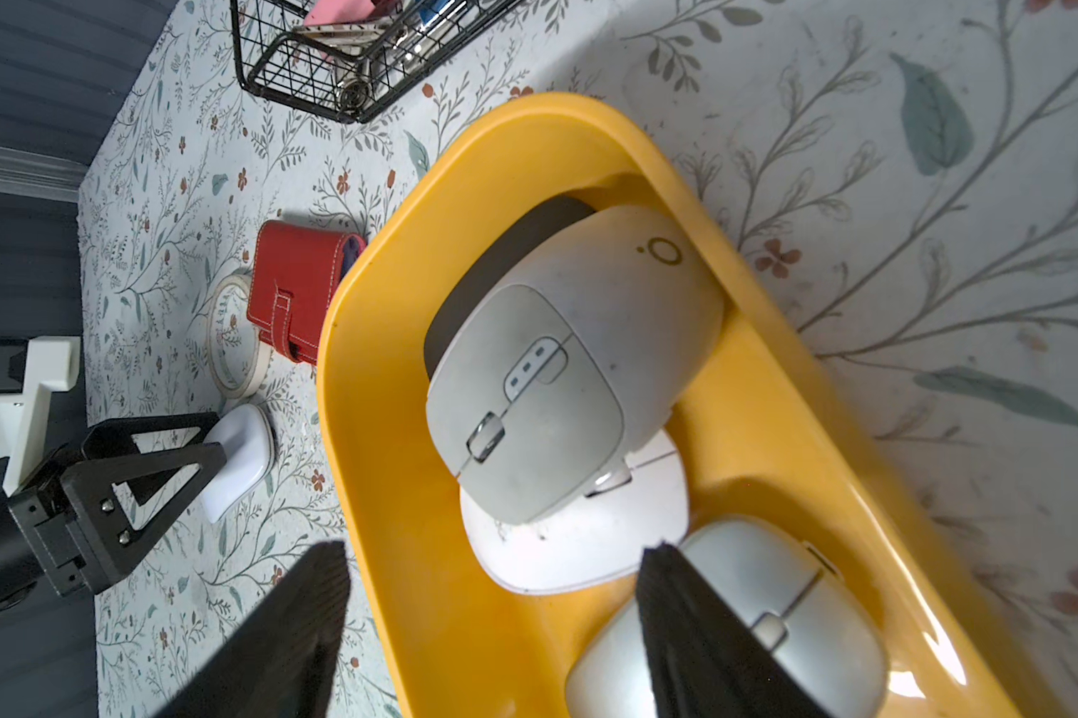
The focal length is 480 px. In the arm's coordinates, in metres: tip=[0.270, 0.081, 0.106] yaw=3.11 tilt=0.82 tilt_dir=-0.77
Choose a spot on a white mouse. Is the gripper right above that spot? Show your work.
White mouse: pixel (572, 551)
Where the gripper would land: (648, 471)
Offset right in the image ≈ -0.023 m
Offset up in the image ≈ -0.029 m
Image right, in the arm's axes = (cos(yaw), sin(yaw)) = (cos(3.11), sin(3.11)) = (-1.000, 0.032)
Image up, in the arm's axes = (-sin(yaw), cos(yaw)) = (-0.032, -1.000)
Move = offset right · image right + offset up · image up = -0.023 · (-1.000, 0.032) + (-0.029) · (-0.032, -1.000) = (0.024, 0.028) m
Goal = tip + move = (0.270, 0.081) + (0.024, 0.028) = (0.294, 0.109) m
Distance to move = √(0.024² + 0.028²) = 0.037 m
Lined up (within 0.02 m)? 0.037 ≥ 0.02, so no
